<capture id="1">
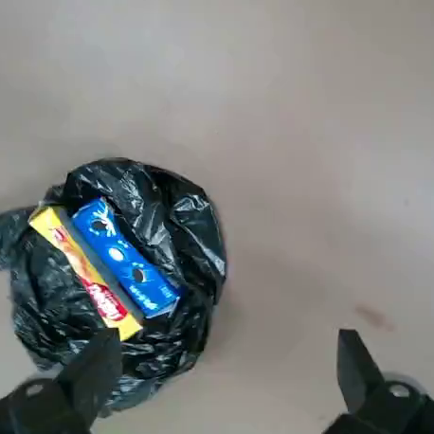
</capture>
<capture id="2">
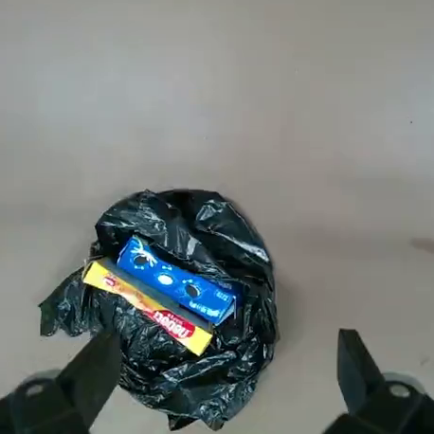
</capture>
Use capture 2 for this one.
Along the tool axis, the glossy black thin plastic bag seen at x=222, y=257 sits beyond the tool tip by 36.2 cm.
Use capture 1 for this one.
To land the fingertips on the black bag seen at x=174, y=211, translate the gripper 10.1 cm to the left, 1.2 cm up and 34.9 cm forward.
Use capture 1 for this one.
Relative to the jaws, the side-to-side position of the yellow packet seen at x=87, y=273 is 20.7 cm to the left.
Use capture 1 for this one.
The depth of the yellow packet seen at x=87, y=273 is 47.1 cm.
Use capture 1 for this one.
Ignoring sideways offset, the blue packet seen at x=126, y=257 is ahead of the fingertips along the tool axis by 33.9 cm.
